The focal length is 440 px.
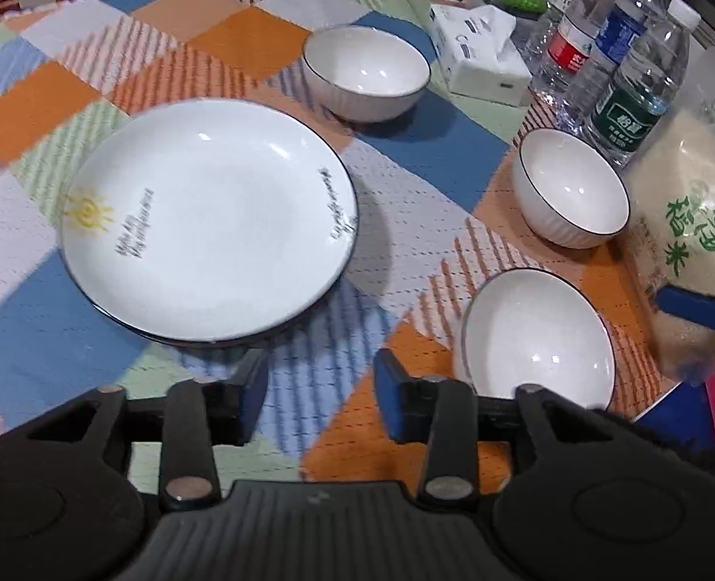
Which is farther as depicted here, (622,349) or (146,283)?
(622,349)

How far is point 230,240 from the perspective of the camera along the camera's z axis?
296 millimetres

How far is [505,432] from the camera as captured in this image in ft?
0.305

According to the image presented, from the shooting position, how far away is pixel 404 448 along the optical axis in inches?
10.89

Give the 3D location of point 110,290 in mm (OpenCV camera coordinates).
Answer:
(-152, 2, 245)

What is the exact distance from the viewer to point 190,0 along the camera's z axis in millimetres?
471

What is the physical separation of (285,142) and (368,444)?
0.745ft

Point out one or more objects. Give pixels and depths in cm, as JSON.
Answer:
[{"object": "tissue box", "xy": [481, 47], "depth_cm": 42.8}, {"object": "checked cloth", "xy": [30, 276], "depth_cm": 27.1}, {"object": "yellow sun", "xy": [90, 213], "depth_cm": 26.3}]

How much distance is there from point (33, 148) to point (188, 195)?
19.4 centimetres

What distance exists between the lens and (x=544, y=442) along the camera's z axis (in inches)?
2.90

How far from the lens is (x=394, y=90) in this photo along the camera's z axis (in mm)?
407

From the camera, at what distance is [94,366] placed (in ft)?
0.842

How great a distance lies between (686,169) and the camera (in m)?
0.279

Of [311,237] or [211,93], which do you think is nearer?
[311,237]

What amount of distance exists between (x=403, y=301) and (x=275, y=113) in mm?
175

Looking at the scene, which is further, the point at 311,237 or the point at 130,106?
the point at 130,106

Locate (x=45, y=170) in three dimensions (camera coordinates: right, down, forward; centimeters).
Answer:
(-27.7, -10.3, 31.4)

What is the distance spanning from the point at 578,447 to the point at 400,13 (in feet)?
2.015
